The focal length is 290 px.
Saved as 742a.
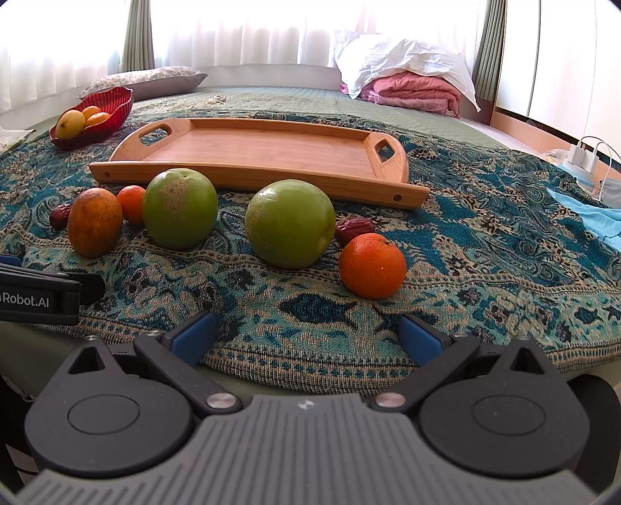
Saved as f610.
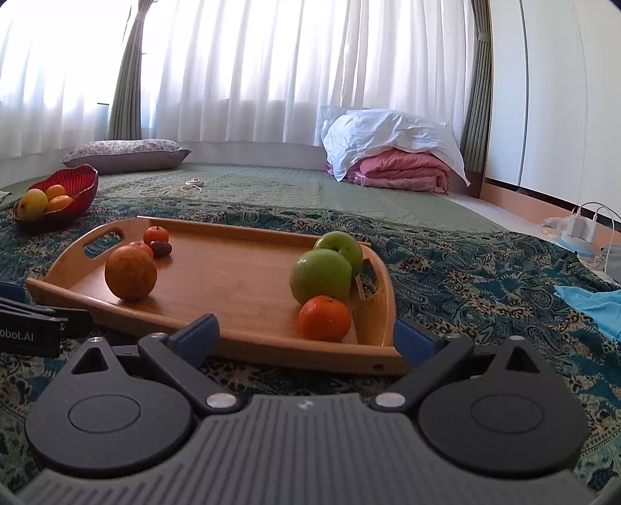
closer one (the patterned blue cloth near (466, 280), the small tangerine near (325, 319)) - The small tangerine
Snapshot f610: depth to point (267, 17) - 134.2 centimeters
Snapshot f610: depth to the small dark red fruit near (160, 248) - 33.3 centimeters
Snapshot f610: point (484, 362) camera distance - 7.5 centimeters
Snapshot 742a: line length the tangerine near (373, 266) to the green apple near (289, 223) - 5.4 centimeters
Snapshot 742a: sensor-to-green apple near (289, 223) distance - 16.8 centimeters
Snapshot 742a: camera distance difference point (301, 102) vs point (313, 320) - 80.0 centimeters
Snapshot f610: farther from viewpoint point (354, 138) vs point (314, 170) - Point (314, 170)
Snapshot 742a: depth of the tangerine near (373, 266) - 15.9 centimeters
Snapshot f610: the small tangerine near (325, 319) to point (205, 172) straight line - 126.0 centimeters
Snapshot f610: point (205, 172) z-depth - 129.3 centimeters
